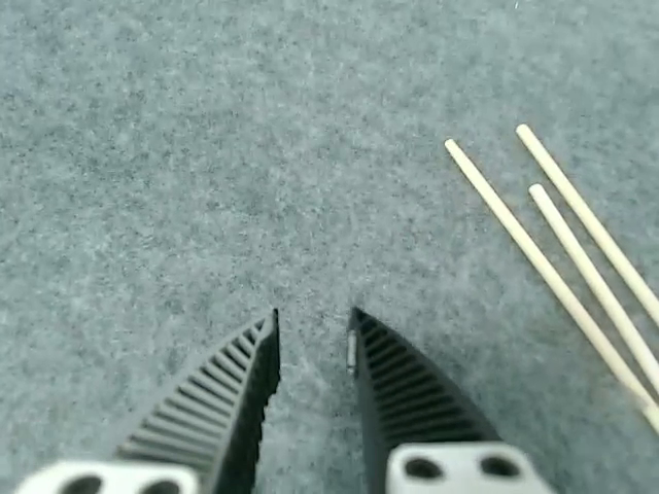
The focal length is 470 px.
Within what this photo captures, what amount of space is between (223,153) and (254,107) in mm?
24

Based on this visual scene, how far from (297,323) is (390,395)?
82 millimetres

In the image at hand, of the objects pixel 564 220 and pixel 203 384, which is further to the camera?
pixel 564 220

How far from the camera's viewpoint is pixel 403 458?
0.067 meters

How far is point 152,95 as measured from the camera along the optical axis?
193 millimetres

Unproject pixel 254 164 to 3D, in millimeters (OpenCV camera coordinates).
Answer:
(-26, -31, 184)

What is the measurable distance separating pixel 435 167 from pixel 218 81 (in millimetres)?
95

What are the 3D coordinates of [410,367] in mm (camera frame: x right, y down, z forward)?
(18, 25, 92)

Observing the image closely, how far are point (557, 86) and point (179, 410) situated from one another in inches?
7.33

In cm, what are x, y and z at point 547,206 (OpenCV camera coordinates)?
(8.3, -1.3, 17.2)

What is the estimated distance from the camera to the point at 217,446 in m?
0.077

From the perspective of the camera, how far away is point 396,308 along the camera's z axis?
16.5cm

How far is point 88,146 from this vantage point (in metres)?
0.186

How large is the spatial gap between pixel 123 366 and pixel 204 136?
91mm

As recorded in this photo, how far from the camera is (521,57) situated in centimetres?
19.6

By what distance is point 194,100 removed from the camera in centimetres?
19.3

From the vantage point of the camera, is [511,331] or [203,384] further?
[511,331]

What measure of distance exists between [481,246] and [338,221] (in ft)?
0.175

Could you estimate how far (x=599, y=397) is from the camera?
0.517ft

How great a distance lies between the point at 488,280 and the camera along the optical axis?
0.169 meters
